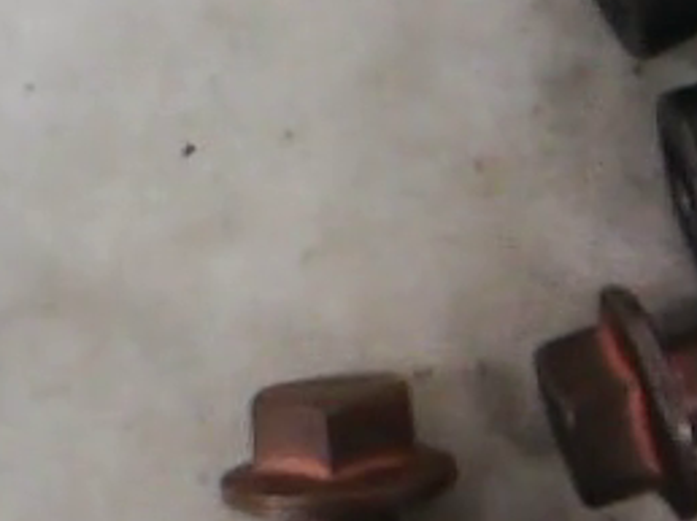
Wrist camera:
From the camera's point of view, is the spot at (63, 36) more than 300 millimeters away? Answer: nope
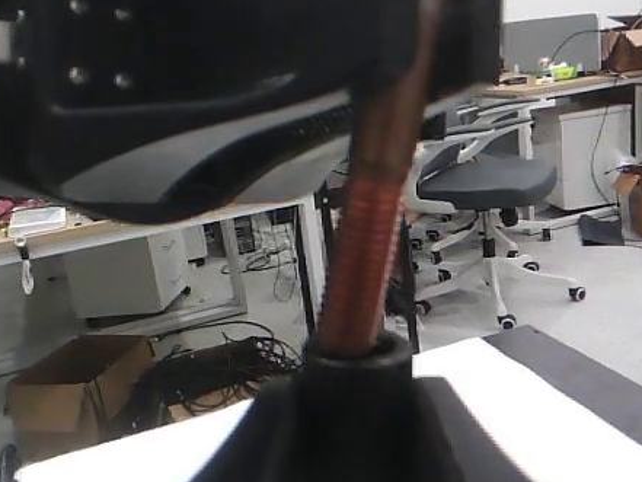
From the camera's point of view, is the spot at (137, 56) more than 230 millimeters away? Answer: nope
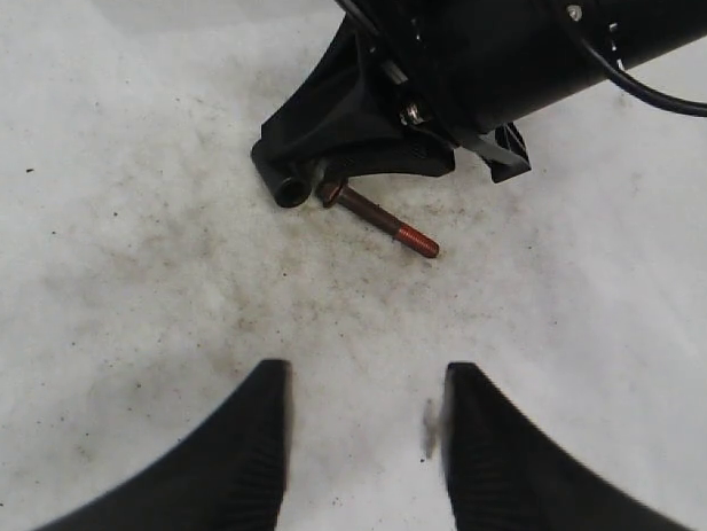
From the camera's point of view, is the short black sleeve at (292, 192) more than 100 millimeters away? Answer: yep
